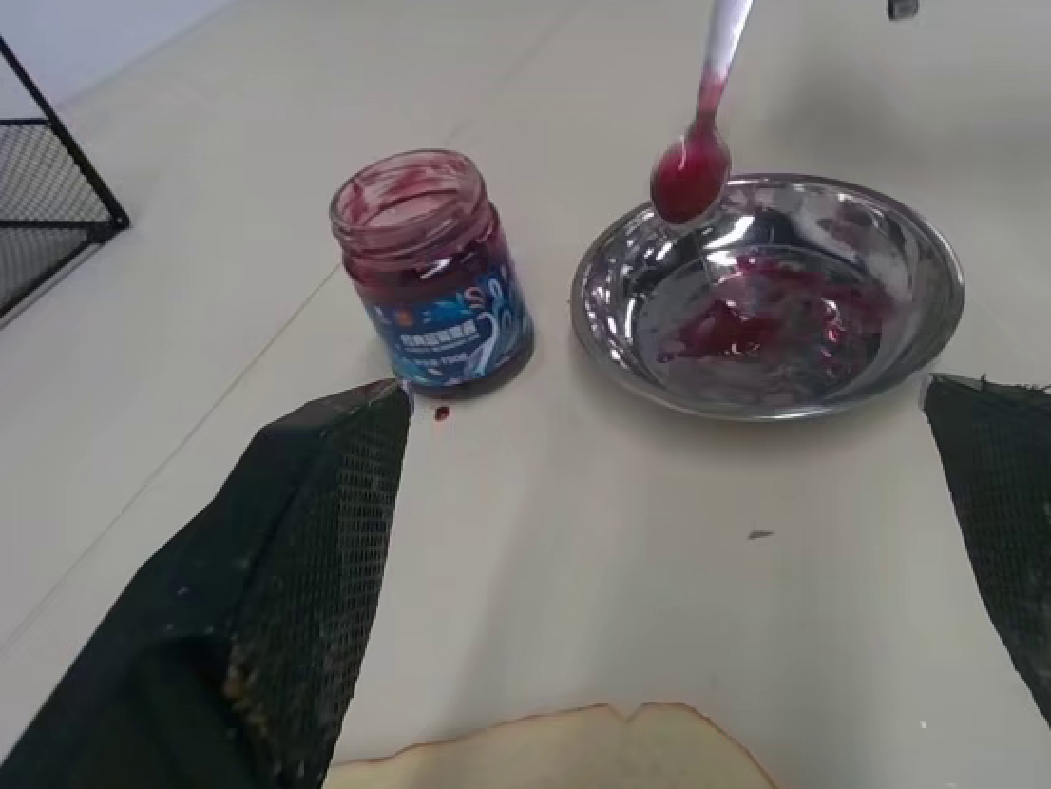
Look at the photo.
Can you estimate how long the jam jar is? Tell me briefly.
Maybe 8.9 centimeters.
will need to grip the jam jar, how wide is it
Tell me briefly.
Around 5.1 centimeters, I'd say.
